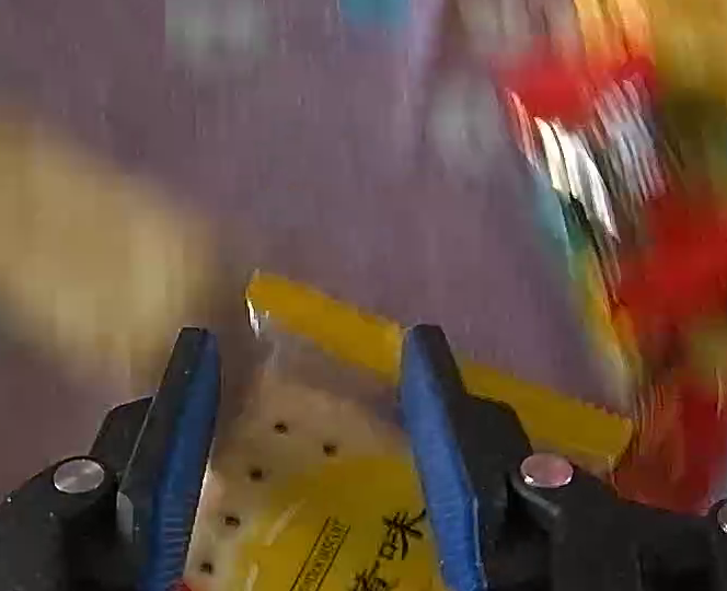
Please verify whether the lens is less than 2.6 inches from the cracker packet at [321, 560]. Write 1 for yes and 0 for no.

0

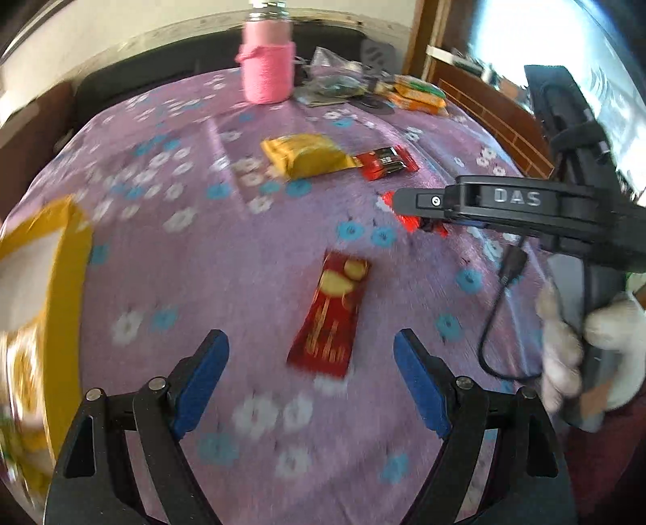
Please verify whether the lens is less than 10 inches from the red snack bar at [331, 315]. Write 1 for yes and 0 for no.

1

